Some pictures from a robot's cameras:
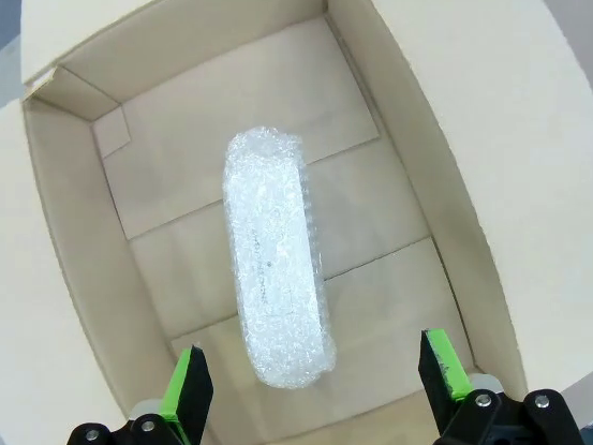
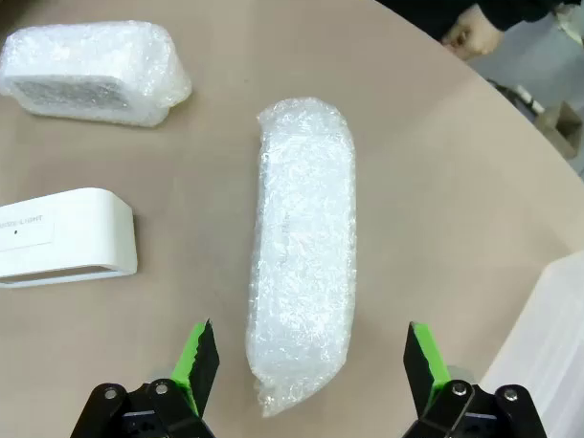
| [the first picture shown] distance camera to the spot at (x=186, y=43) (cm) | 28 |
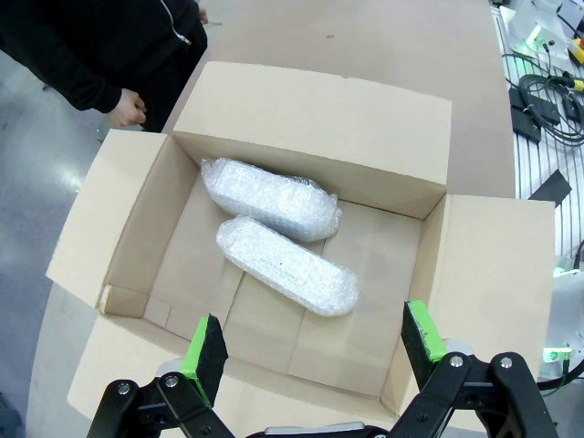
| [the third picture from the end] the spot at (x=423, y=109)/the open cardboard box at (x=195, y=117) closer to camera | spot at (x=423, y=109) |
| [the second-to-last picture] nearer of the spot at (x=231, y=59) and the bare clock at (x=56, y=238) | bare clock at (x=56, y=238) |
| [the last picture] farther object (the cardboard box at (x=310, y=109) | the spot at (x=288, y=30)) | spot at (x=288, y=30) |
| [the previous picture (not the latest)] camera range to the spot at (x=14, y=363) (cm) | 21 |
